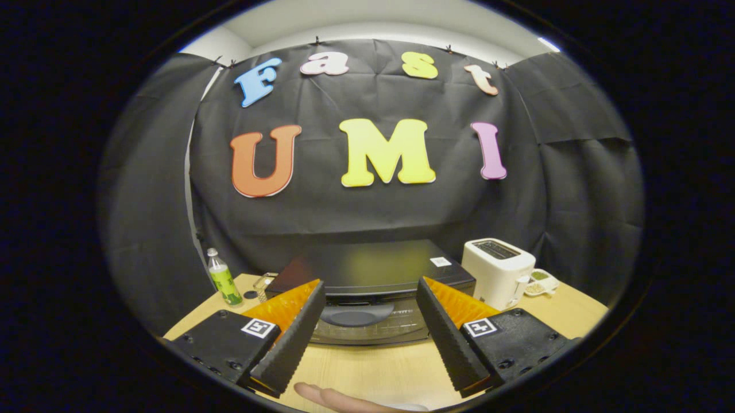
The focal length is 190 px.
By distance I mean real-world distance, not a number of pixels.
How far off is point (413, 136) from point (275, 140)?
0.529 metres

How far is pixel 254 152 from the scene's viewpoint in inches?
22.85

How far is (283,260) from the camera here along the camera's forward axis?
1.956 ft

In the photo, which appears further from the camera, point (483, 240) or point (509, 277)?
point (483, 240)

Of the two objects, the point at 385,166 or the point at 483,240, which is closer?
the point at 483,240

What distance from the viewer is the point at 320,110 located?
0.619 m

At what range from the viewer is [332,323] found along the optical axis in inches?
8.04

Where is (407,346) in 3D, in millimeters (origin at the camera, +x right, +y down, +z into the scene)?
(71, 300, 278)

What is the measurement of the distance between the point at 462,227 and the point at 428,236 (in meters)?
0.153

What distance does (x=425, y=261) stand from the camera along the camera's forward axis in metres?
0.317

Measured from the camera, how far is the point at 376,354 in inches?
10.21

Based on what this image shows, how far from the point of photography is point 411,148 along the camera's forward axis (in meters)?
0.658

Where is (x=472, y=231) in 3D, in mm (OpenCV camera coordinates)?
(404, 80, 678)

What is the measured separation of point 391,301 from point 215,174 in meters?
0.801

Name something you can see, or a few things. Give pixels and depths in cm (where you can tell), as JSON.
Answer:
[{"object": "glass door", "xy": [372, 292]}, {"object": "light wooden table", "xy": [368, 367]}, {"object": "white two-slot pop-up toaster", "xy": [498, 272], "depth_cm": 30.7}, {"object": "green-labelled plastic bottle", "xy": [223, 278], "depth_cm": 33.6}]

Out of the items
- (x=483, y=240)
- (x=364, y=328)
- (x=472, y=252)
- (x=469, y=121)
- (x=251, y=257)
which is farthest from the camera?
(x=469, y=121)

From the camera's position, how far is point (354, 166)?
0.629 meters

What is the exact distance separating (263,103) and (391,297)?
0.919 m
